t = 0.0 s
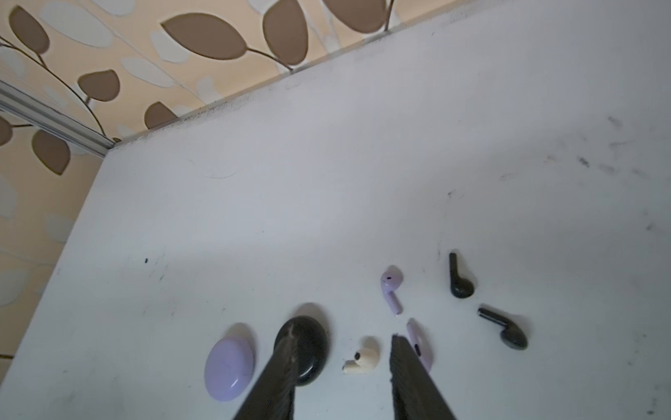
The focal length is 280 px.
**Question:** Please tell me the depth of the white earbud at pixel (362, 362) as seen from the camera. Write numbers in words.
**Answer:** Two hundred seventeen millimetres.

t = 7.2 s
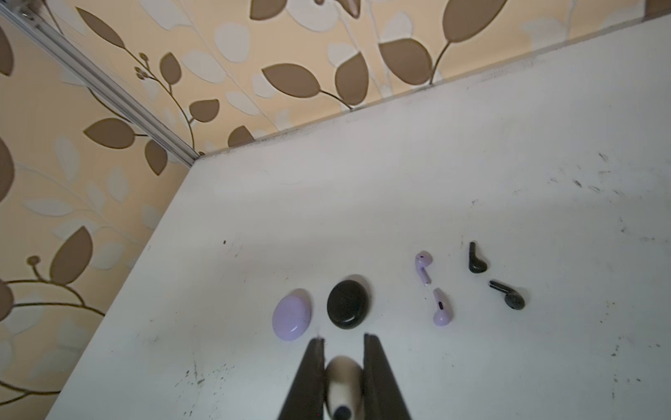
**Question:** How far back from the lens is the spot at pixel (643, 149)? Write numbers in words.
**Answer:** Two hundred fifty-seven millimetres.

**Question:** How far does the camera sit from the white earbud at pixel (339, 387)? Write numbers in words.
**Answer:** Seventy-six millimetres.

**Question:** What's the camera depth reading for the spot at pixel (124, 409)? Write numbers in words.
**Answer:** Four hundred nineteen millimetres.

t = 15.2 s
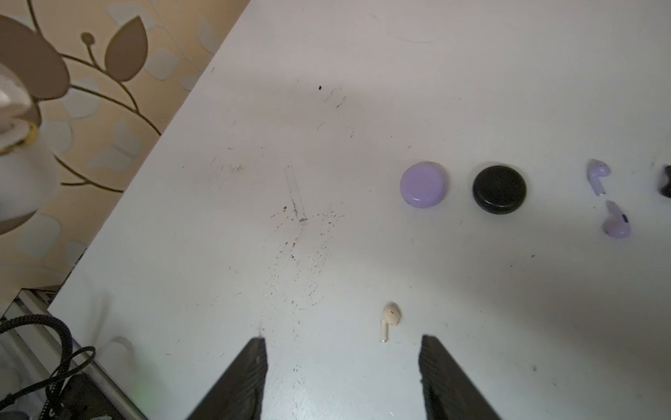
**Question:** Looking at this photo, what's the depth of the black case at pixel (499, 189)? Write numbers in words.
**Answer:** Two hundred seventy-seven millimetres.

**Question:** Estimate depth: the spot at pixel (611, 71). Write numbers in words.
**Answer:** Two hundred ninety-eight millimetres.

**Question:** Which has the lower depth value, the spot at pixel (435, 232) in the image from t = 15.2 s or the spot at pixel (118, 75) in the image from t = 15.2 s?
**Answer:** The spot at pixel (435, 232) in the image from t = 15.2 s.

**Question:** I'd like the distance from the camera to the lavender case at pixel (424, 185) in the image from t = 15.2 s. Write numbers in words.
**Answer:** Three hundred one millimetres.

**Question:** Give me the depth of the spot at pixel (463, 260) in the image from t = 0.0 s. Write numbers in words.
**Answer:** Two hundred seventeen millimetres.

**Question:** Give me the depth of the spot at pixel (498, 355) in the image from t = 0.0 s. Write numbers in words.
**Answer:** One hundred eighty-eight millimetres.

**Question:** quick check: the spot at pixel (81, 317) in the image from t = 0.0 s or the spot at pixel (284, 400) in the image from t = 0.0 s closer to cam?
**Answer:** The spot at pixel (284, 400) in the image from t = 0.0 s.

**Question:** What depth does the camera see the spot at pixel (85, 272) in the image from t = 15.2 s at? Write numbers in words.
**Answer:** Four hundred forty-six millimetres.

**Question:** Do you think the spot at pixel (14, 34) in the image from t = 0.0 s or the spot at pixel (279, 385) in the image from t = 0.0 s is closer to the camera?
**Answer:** The spot at pixel (279, 385) in the image from t = 0.0 s.

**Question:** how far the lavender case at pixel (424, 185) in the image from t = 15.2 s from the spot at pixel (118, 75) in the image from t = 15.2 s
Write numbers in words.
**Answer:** Five hundred forty-nine millimetres.

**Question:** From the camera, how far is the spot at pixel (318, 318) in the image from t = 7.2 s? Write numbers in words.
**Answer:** Three hundred thirty-eight millimetres.

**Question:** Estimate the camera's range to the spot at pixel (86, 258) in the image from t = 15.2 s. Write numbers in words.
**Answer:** Four hundred fifty-seven millimetres.

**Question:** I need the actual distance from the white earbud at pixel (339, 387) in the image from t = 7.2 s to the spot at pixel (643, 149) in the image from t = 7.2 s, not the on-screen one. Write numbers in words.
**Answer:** Three hundred sixty-two millimetres.

